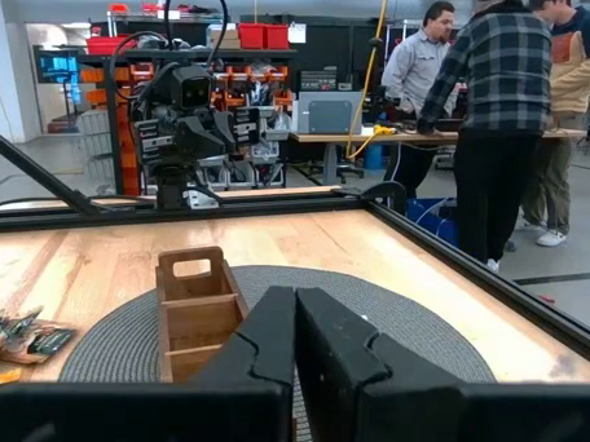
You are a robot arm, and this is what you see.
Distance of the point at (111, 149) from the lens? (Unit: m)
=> 2.28
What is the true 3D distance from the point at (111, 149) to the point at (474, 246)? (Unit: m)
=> 1.94
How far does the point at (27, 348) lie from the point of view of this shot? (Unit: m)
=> 0.36
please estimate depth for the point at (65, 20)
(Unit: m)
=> 3.84
